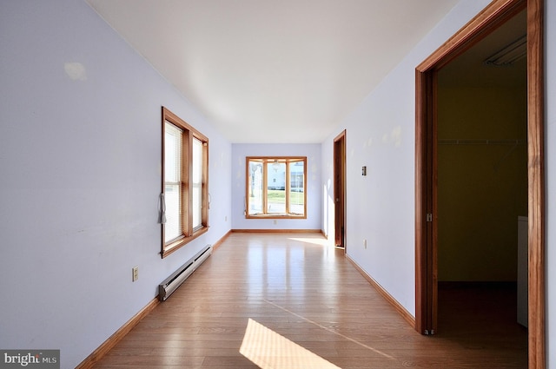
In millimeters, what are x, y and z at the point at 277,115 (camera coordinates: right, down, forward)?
(-7, -1171, 4348)

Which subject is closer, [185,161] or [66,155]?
[66,155]

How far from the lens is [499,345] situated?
6.63ft

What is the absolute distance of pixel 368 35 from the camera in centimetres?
206

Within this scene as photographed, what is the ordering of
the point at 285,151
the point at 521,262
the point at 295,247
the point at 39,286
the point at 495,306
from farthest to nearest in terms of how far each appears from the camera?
the point at 285,151 → the point at 295,247 → the point at 495,306 → the point at 521,262 → the point at 39,286

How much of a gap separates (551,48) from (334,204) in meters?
4.55

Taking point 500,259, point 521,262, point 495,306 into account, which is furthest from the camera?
point 500,259

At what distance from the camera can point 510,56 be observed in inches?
94.8

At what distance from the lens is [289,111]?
163 inches

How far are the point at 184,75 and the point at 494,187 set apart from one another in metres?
3.96

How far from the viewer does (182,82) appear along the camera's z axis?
9.93 feet

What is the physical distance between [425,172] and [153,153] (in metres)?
2.61

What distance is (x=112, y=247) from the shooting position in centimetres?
200

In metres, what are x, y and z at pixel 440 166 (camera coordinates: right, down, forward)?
(2.05, -0.23, 3.24)

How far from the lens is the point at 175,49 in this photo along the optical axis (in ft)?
7.50

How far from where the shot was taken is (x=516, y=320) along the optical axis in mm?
2393

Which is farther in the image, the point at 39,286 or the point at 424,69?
the point at 424,69

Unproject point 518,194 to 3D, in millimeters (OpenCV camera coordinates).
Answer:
(3008, 131, 3230)

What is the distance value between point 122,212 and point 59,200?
0.63 meters

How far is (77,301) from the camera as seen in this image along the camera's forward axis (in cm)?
165

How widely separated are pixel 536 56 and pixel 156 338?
9.95ft

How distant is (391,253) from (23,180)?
2.96 metres
